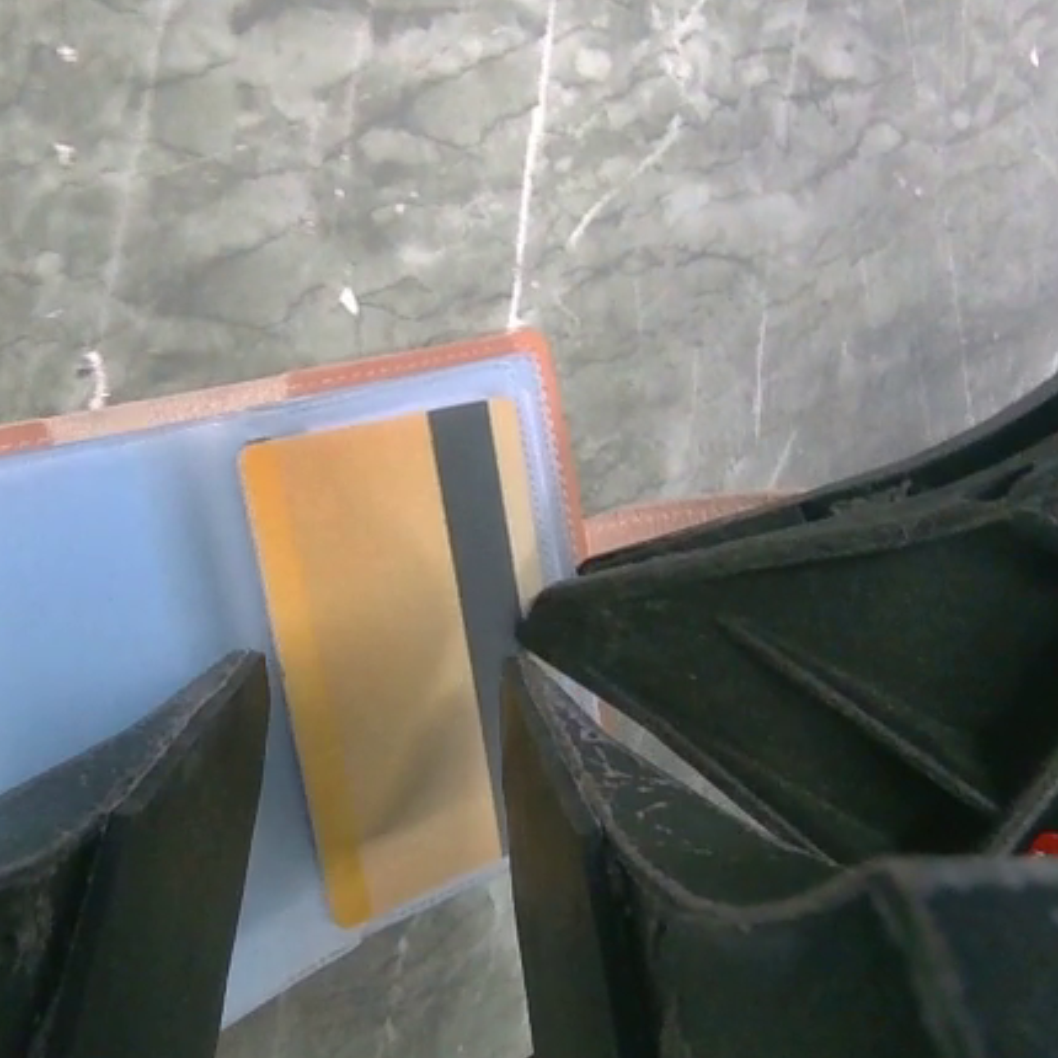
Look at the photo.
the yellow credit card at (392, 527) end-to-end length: 8.3 cm
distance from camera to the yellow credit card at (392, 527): 16.4 cm
